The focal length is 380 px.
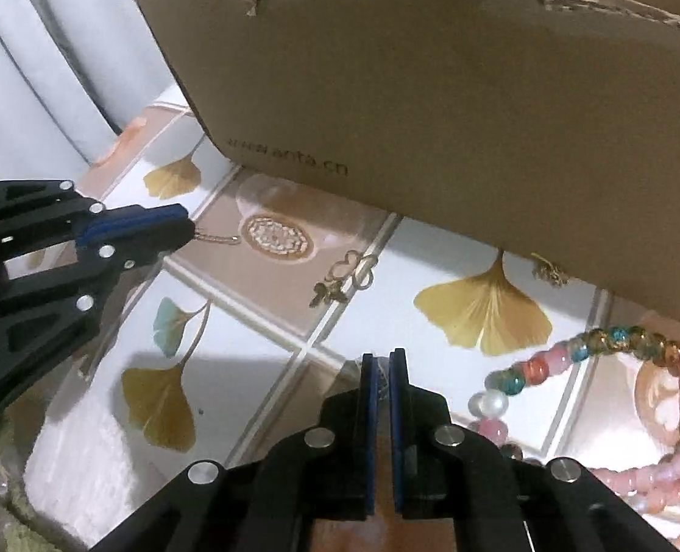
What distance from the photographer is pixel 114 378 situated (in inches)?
6.20

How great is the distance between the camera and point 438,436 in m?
0.075

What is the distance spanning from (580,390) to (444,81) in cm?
11.5

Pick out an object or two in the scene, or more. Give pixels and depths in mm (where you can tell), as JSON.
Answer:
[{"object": "chain", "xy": [217, 238]}, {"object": "large open cardboard box", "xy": [507, 115], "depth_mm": 89}, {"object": "small gold charm", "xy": [549, 273], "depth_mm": 136}, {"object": "gold butterfly charm", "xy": [345, 276], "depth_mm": 157}, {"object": "coloured bead bracelet", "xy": [598, 346]}]

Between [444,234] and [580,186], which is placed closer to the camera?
[580,186]

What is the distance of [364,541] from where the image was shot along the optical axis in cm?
10.5

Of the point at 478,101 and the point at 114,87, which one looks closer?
the point at 478,101

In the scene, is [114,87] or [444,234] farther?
[114,87]

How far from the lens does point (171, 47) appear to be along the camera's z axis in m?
0.136

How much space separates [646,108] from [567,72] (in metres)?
0.022

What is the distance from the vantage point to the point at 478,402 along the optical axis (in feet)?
0.394

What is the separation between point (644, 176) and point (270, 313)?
0.476ft

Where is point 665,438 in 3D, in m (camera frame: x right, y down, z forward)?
(0.121, 0.063, 0.092)

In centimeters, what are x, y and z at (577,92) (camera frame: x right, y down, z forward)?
(5.6, -4.5, 6.9)

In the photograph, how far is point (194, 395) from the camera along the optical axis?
145 millimetres

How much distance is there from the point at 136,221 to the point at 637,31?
0.198 meters

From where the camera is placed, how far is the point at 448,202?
139 mm

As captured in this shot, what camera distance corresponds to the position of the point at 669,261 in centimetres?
9.2
